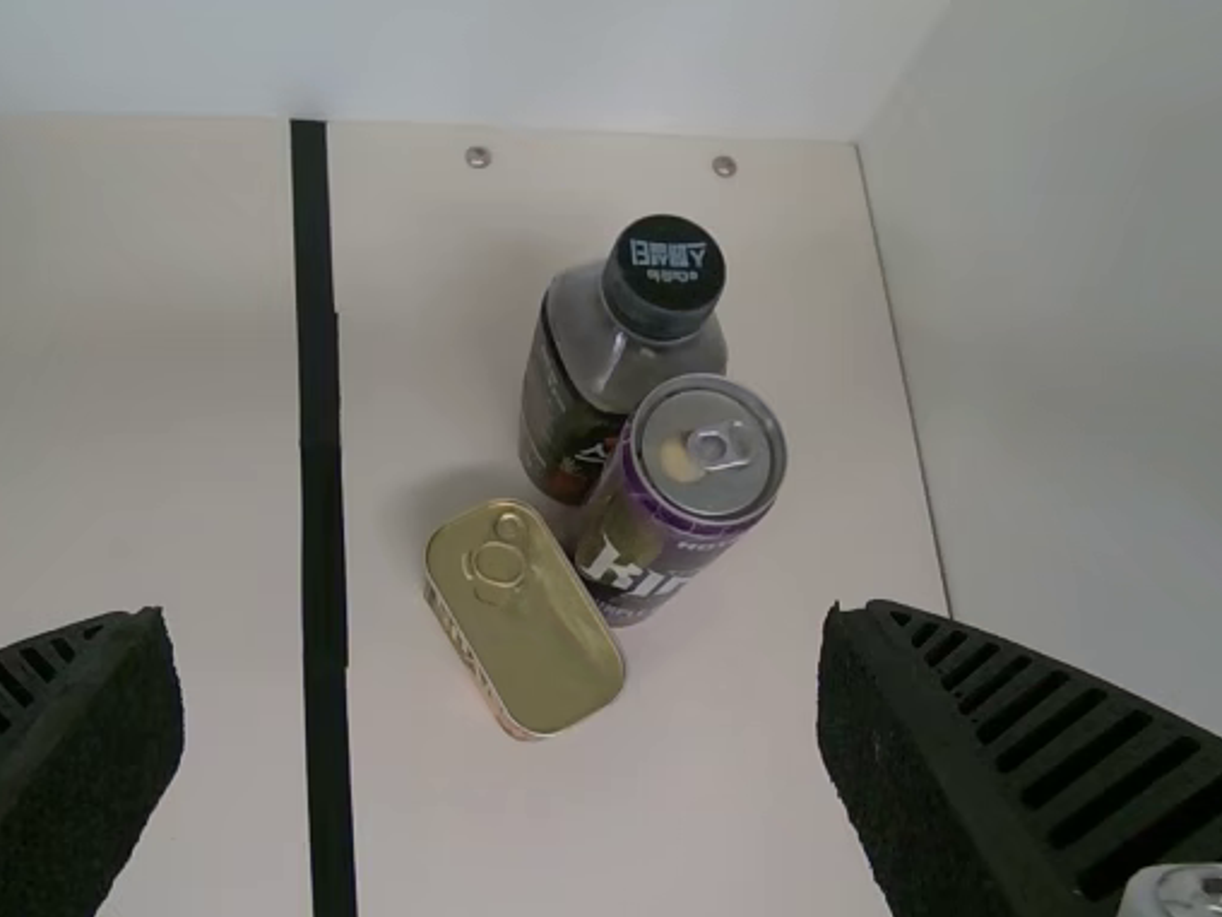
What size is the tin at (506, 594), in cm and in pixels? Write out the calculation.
Real size ≈ 9.9 cm
Opposite edges: (459, 517), (581, 719)
Size in the image = √((581 − 459)² + (719 − 517)²) = 236 px
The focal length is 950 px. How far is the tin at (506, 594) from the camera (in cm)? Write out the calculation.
Depth = focal length × real size / size in the image = 950 × 9.9 / 236 = 39.9 cm
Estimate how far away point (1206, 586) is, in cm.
34.3
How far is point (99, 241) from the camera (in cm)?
46.0
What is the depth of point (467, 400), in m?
0.47
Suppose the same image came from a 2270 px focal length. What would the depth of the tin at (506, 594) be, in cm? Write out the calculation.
Depth = focal length × real size / size in the image = 2270 × 9.9 / 236 = 95.2 cm
